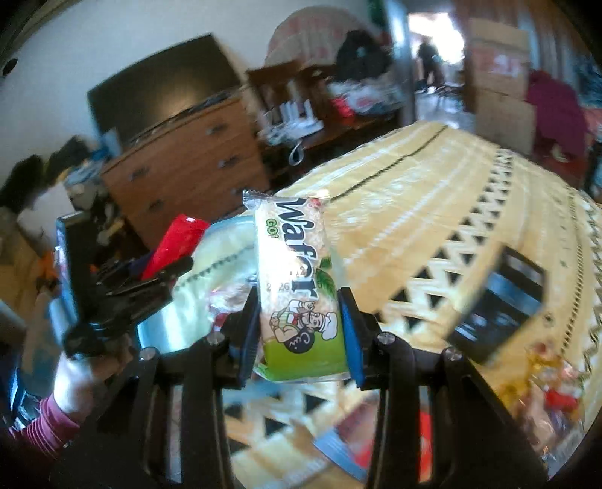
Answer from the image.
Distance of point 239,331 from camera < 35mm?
No.
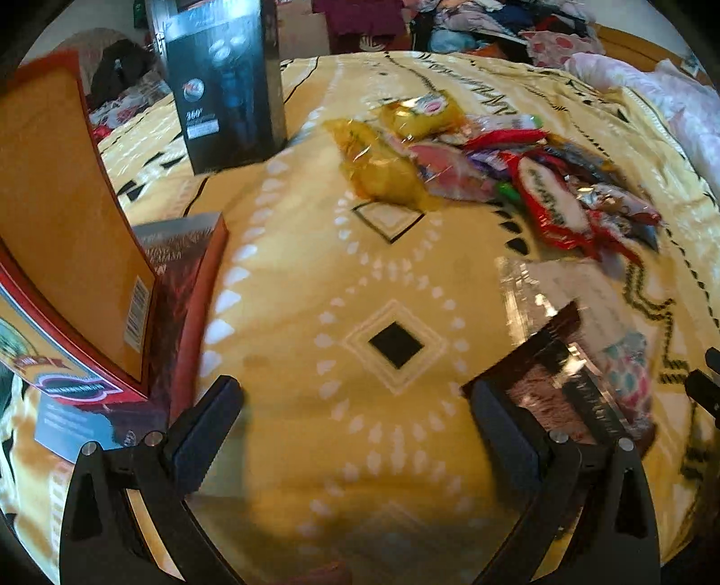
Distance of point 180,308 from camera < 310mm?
Yes.
